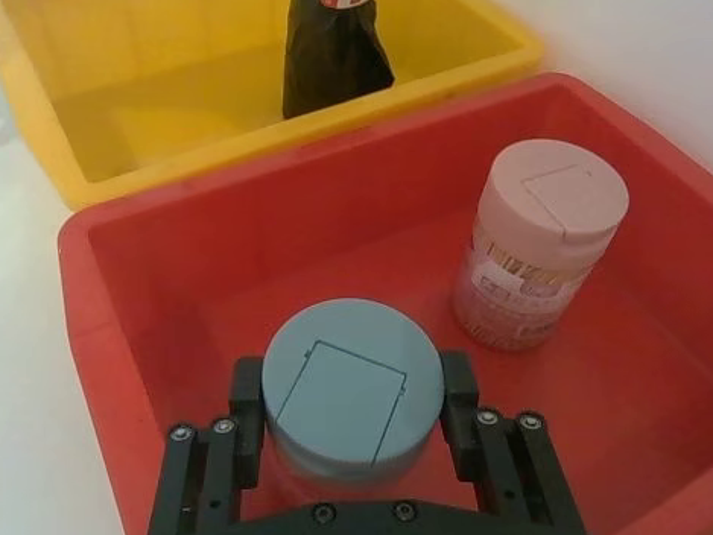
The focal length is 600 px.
What gripper opening do I need for the grey-lidded jar at (335, 432)? I need it in millimeters.
=> Approximately 50 mm.
Estimate depth: the grey-lidded jar at (335, 432). I need it in millimeters.
=> The camera is 158 mm from the grey-lidded jar at (335, 432).
